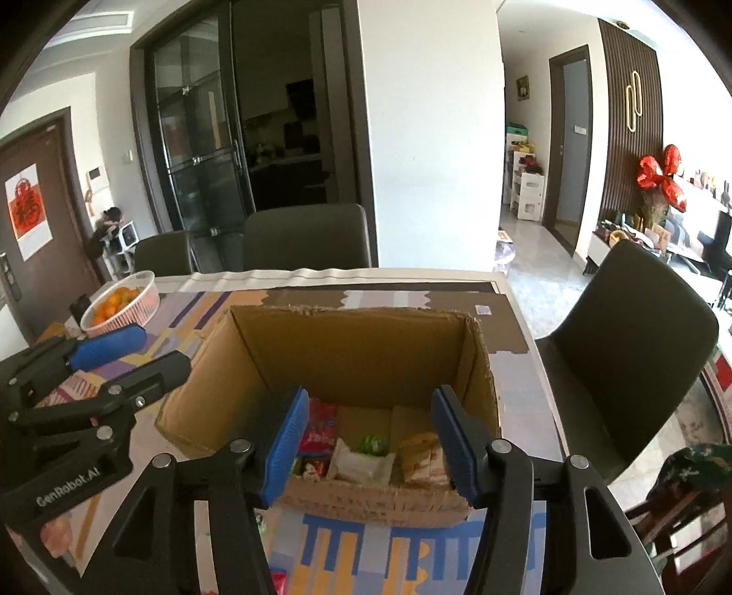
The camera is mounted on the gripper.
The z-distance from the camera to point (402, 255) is 1.402 m.
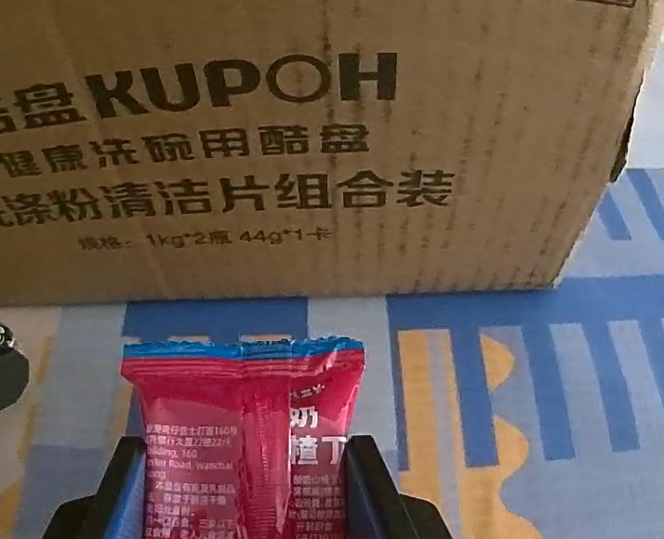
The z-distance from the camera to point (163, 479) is 0.106 m.
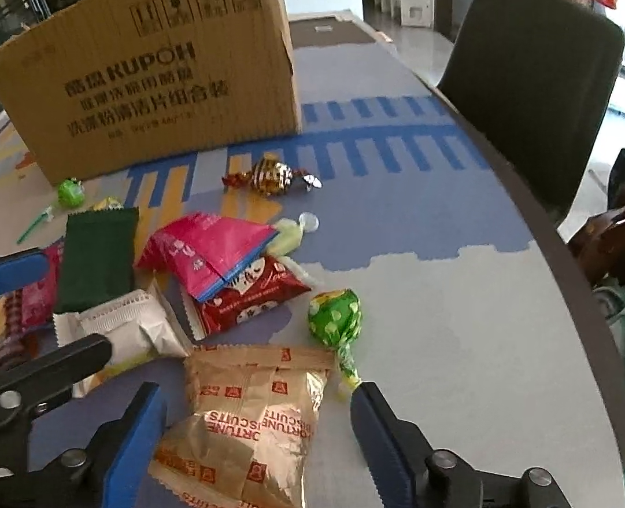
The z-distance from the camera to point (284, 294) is 0.168 m.
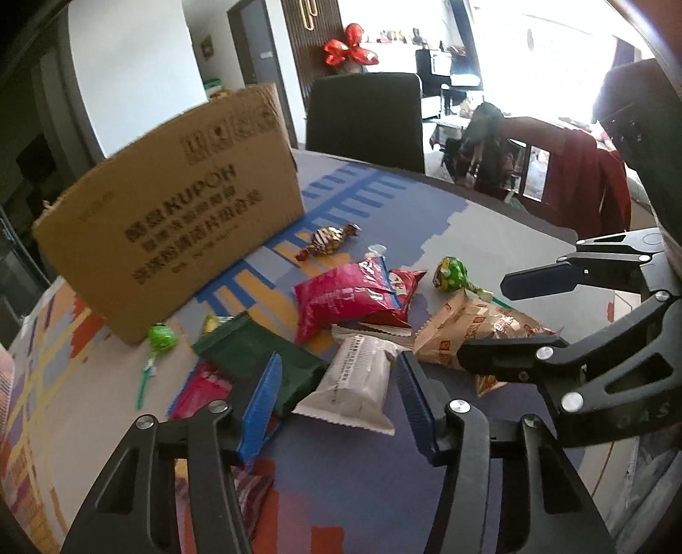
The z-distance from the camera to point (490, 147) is 0.427 m.
